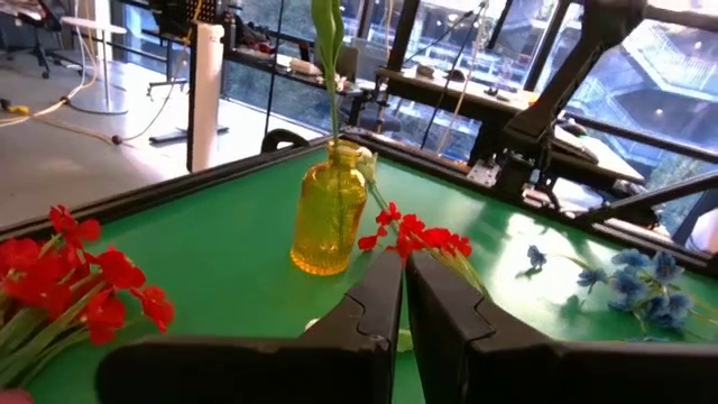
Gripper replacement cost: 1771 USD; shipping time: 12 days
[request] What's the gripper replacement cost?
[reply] The gripper replacement costs 1771 USD.
[request] Guess how far the yellow vase at (x=328, y=219) is from the lens. Give it in metres.
[reply] 0.35
[request] For my depth test, please say which of the spot at (x=381, y=334) and the spot at (x=199, y=143) is the farther object.
[reply] spot at (x=199, y=143)
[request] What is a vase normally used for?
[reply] It is used for holding and displaying flowers.
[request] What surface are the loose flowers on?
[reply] They are on a green tabletop with a dark raised edge.
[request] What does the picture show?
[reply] A robot gripper reaches over a tabletop with a small glass vase and several artificial-looking flowers, in a room with large windows.
[request] How far into the scene is the spot at (x=73, y=108), counting from the camera, in metres?
[reply] 3.15
